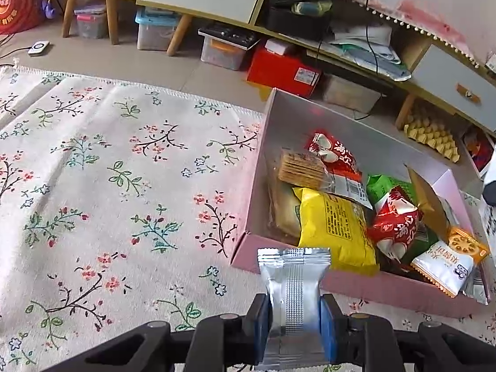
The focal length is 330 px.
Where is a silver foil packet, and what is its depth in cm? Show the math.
Position in the image: (292, 273)
Edge pixels: (293, 368), (294, 248)
Apparent span = sqrt((294 - 293)^2 + (368 - 248)^2) = 120 px
Actual span: about 5.4 cm
Depth = focal length * actual span / apparent span = 330 * 5.4 / 120 = 14.9 cm
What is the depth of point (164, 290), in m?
0.21
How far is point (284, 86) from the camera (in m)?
1.03
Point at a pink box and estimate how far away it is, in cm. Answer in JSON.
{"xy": [292, 118], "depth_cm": 35.0}
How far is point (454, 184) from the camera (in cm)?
37.9
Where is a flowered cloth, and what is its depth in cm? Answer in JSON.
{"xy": [91, 206], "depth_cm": 22.1}
